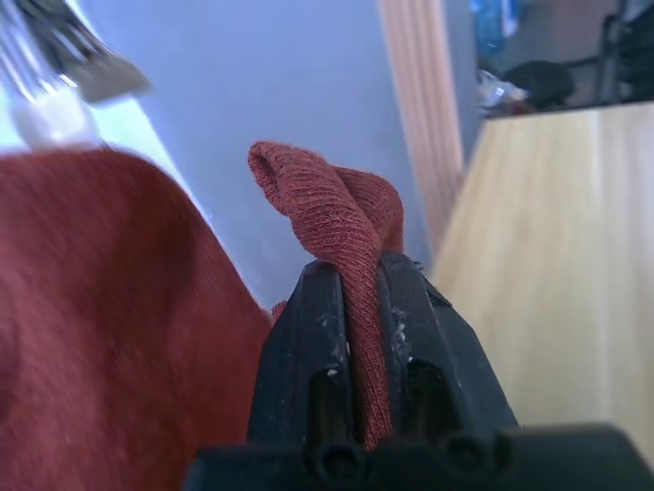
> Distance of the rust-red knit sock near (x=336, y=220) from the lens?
Approximately 87 mm.
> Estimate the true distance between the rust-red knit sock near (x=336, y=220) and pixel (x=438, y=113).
Close to 266 mm.
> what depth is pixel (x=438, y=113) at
Looks like 320 mm.
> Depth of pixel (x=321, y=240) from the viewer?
I'd say 87 mm.
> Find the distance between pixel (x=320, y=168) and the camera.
Its depth is about 98 mm.
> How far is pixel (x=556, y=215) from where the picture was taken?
I'd say 270 mm.
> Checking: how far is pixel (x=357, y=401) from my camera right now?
About 69 mm from the camera.
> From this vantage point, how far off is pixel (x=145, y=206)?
The depth is 91 mm.
